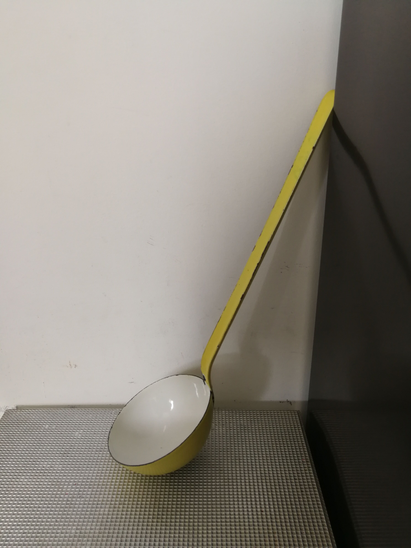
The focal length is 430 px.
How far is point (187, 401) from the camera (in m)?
0.318
